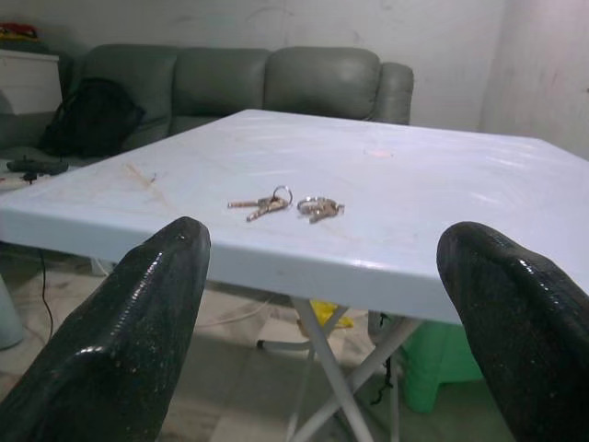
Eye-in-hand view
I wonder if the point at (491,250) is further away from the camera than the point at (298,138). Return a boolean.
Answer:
False
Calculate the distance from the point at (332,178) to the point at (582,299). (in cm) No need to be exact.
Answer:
Roughly 44 centimetres.
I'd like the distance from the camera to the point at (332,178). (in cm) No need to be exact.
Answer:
Roughly 50 centimetres.
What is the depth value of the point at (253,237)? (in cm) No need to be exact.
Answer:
Roughly 33 centimetres.
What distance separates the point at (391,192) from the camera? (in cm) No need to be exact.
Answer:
Roughly 45 centimetres.
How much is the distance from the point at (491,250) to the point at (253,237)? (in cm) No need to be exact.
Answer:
Roughly 27 centimetres.
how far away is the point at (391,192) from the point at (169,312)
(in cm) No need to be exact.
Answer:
Roughly 41 centimetres.
